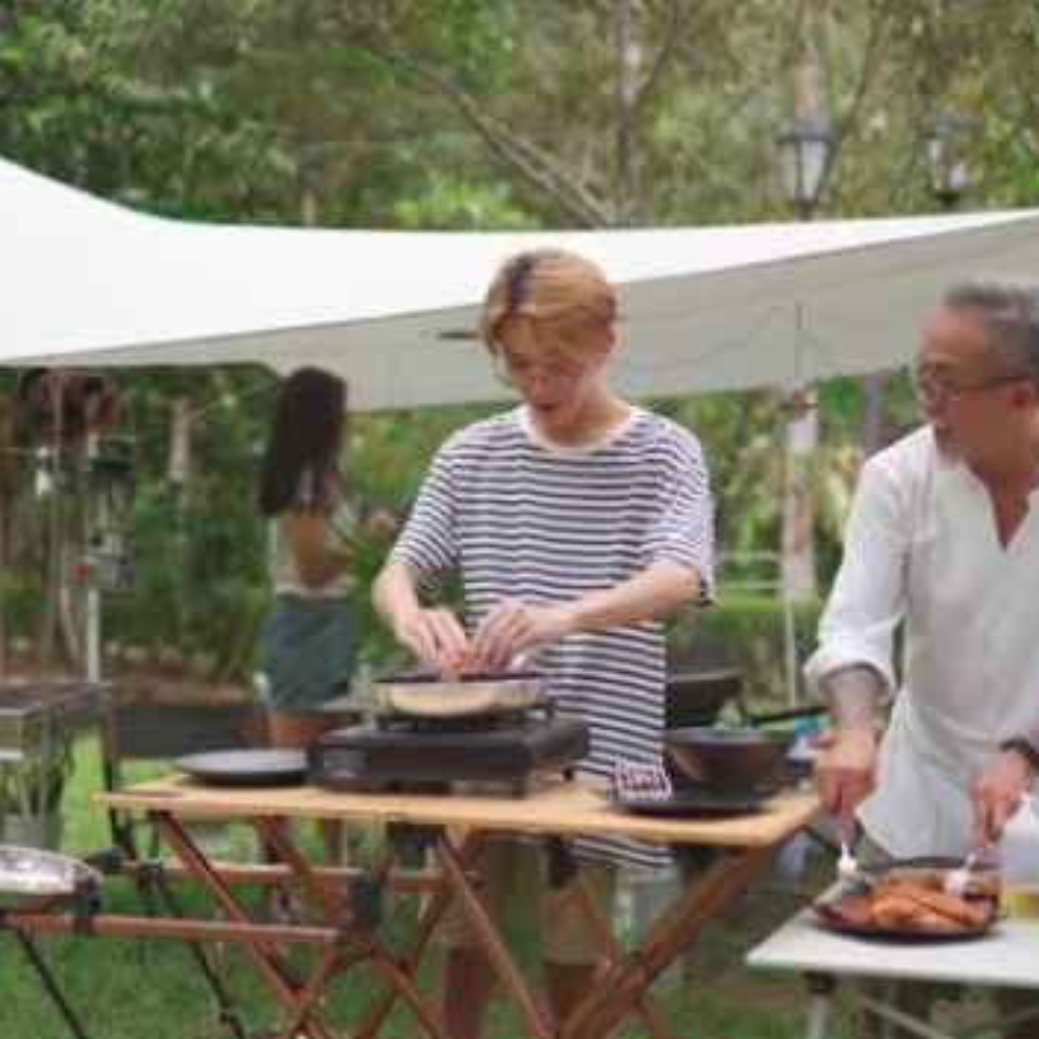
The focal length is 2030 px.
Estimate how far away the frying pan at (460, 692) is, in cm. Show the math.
Endpoints: (374, 698), (548, 693)
Real span ≈ 21.9 cm
Apparent span = √((548 − 374)² + (698 − 693)²) = 174 px
Depth = focal length × real span / apparent span = 2030 × 21.9 / 174 = 255.5 cm
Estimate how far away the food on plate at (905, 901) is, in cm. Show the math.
Endpoints: (815, 905), (997, 904)
Real span ≈ 20.9 cm
Apparent span = √((997 − 815)² + (905 − 904)²) = 182 px
Depth = focal length × real span / apparent span = 2030 × 20.9 / 182 = 233.1 cm
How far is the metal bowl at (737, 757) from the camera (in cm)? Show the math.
Endpoints: (665, 742), (795, 742)
Real span ≈ 15.9 cm
Apparent span = 795 − 665 = 130 px
Depth = focal length × real span / apparent span = 2030 × 15.9 / 130 = 248.3 cm
